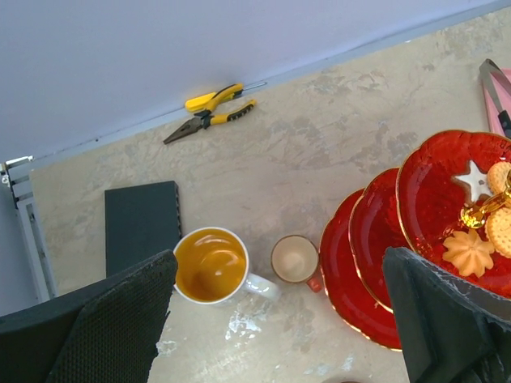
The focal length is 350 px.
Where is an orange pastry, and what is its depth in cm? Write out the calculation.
Location: (469, 251)
Endpoints: (452, 236), (485, 268)
Apparent size = √((485 - 452)² + (268 - 236)²) = 46 px
Physical size ≈ 3.7 cm
Distance = focal length · physical size / apparent size = 350 · 3.7 / 46 = 28.2 cm
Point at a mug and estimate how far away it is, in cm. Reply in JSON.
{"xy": [211, 254], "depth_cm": 44.7}
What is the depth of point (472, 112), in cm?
62.8
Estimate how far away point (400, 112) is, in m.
0.616
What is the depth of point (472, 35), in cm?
69.0
